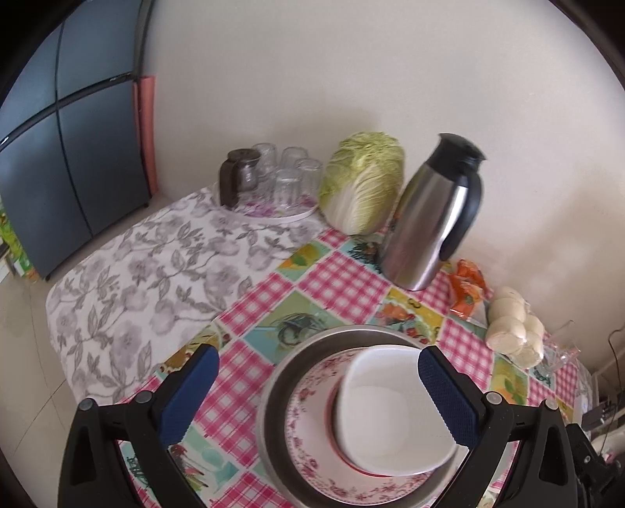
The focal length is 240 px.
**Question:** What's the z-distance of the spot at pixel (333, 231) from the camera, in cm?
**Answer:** 49.6

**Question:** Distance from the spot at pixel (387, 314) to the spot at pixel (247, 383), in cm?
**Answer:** 23.5

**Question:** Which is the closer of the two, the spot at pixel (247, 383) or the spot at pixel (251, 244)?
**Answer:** spot at pixel (247, 383)

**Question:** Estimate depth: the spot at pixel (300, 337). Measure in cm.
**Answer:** 32.3

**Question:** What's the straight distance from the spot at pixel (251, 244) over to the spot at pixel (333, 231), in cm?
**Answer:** 17.1

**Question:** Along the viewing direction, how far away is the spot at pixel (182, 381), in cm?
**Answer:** 7.3

